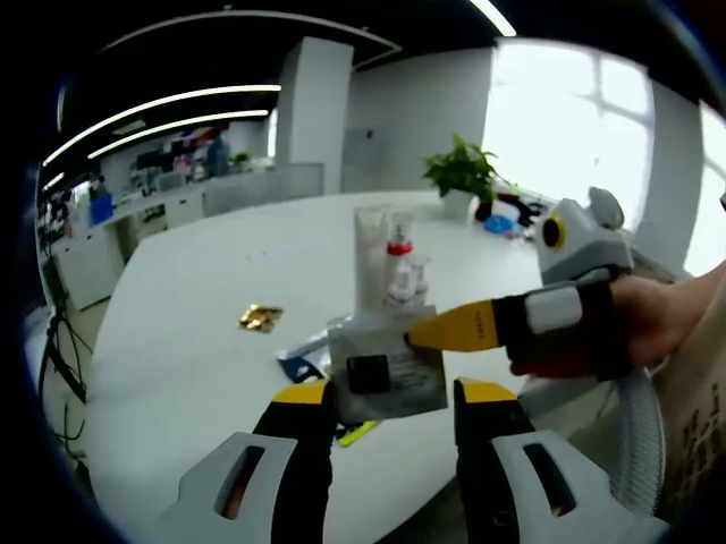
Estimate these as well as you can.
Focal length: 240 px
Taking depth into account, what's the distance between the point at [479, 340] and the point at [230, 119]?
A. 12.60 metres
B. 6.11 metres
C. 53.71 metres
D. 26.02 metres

B

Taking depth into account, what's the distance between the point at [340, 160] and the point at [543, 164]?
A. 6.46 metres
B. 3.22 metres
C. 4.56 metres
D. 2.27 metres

D

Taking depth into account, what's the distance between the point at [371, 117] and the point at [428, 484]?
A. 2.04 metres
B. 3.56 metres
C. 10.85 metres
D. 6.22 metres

B

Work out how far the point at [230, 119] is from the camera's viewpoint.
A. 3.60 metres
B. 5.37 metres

A

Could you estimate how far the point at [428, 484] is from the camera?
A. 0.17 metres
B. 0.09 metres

A

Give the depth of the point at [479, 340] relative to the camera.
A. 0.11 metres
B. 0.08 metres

A

